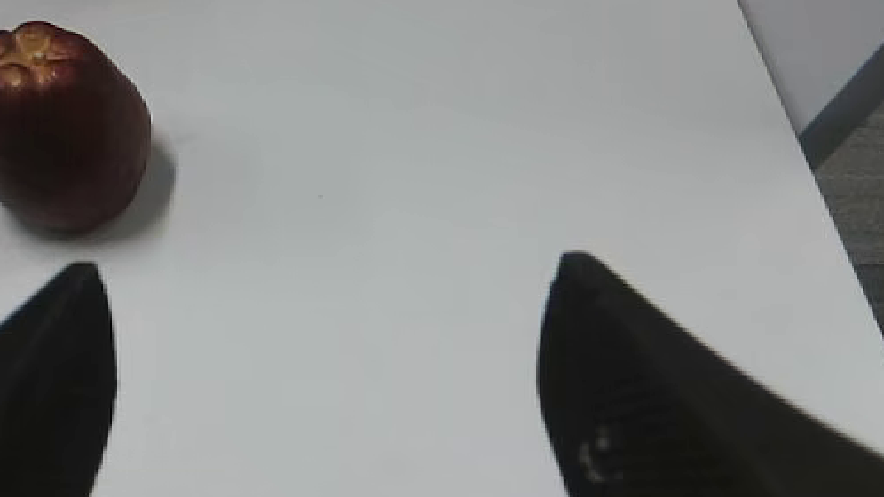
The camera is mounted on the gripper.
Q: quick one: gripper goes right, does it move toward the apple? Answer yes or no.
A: No
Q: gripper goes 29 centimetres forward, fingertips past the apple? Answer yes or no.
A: Yes
